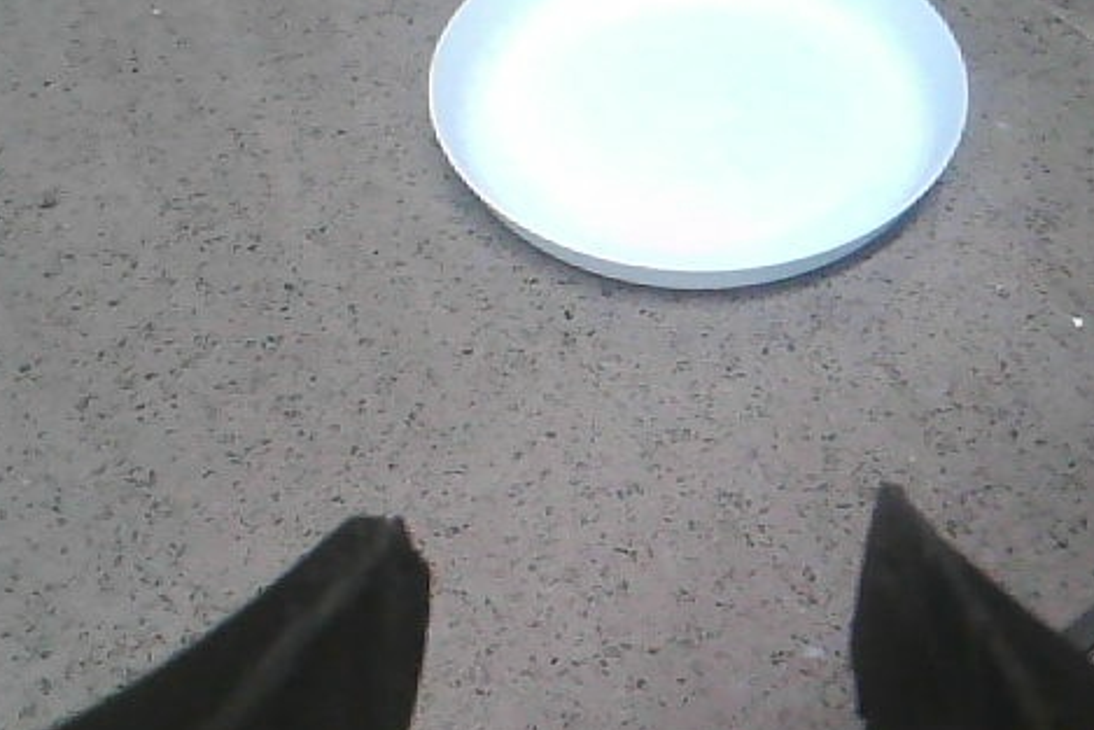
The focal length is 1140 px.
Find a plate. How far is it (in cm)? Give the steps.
Pixel: (693, 99)
Endpoints: (430, 102), (966, 102)
Span in the image = 966 - 430 = 536 px
True span ≈ 17.9 cm
Depth = focal length · true span / span in the image = 1140 · 17.9 / 536 = 38.1 cm
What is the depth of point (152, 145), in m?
0.41
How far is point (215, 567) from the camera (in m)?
0.30
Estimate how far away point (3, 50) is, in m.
0.44
